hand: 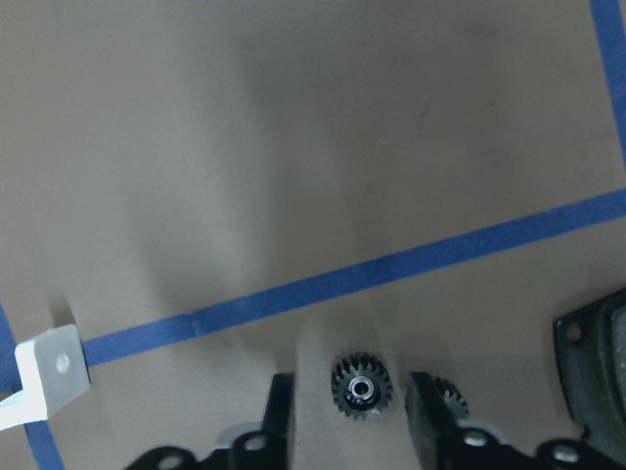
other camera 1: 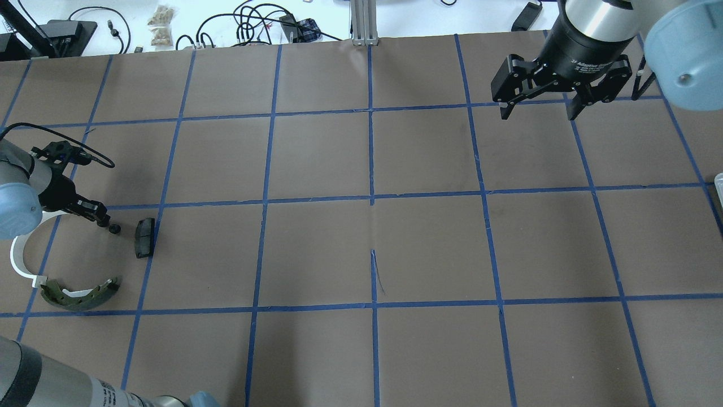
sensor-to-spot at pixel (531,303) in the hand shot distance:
17.0 cm
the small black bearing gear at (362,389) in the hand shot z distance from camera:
16.9 cm
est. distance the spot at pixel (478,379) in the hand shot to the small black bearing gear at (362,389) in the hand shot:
4.5 cm
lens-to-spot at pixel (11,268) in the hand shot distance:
16.5 cm
